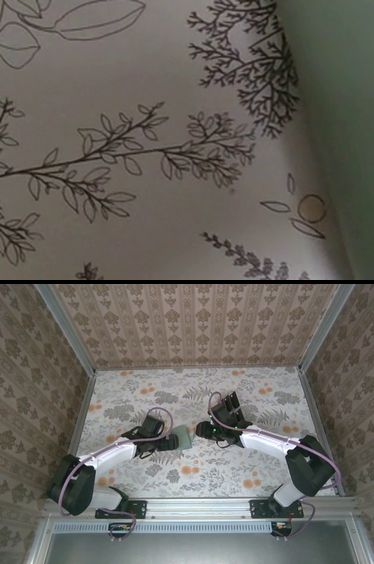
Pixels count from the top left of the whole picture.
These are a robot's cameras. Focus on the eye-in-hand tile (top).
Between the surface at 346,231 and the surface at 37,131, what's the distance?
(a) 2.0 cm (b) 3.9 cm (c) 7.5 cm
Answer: c
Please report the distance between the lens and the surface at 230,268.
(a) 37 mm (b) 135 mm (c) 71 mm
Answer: b
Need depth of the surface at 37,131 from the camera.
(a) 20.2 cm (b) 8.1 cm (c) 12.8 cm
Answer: c
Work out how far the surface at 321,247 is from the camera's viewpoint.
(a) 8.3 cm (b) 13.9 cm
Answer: b
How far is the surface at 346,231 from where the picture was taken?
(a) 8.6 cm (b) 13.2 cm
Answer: b
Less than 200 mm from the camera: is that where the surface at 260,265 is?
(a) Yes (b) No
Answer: a
